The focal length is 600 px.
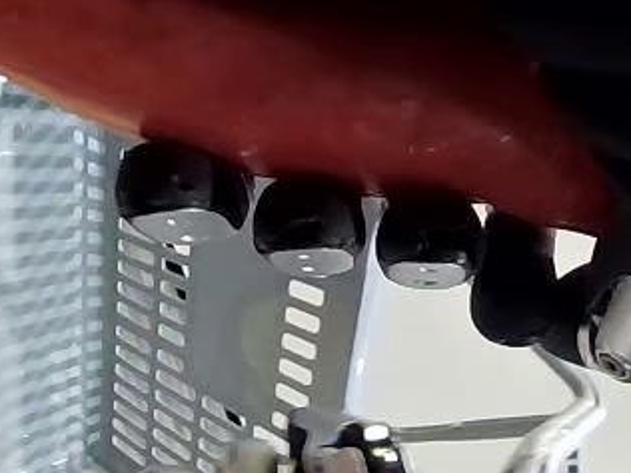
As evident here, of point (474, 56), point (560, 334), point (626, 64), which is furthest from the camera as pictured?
point (560, 334)

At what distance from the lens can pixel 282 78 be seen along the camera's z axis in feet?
0.28

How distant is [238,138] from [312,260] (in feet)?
0.09

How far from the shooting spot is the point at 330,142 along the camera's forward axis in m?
0.09

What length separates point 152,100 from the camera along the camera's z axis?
0.09 m

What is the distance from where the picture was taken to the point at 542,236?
3.98 inches

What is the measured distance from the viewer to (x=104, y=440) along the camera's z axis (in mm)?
417

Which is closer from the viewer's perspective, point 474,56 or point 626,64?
point 626,64

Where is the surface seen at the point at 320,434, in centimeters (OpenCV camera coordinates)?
(0.1, 4.2, 13.0)

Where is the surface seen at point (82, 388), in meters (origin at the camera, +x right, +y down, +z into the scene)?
(-0.139, 0.095, 0.408)

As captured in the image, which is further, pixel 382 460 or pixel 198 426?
pixel 198 426

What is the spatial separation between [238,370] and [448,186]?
246 millimetres

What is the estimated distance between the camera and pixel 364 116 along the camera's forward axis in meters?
0.08

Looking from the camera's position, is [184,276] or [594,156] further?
[184,276]

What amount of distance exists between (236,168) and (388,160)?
26 millimetres

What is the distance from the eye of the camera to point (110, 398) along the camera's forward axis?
1.338 ft

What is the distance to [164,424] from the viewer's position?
372mm

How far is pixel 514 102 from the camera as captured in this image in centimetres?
7.7

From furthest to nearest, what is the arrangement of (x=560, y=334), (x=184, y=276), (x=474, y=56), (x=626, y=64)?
1. (x=184, y=276)
2. (x=560, y=334)
3. (x=474, y=56)
4. (x=626, y=64)

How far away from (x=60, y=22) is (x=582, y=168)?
0.241ft

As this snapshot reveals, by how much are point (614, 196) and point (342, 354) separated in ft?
0.64

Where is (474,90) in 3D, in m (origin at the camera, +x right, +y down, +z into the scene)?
(0.021, -0.019, 0.078)
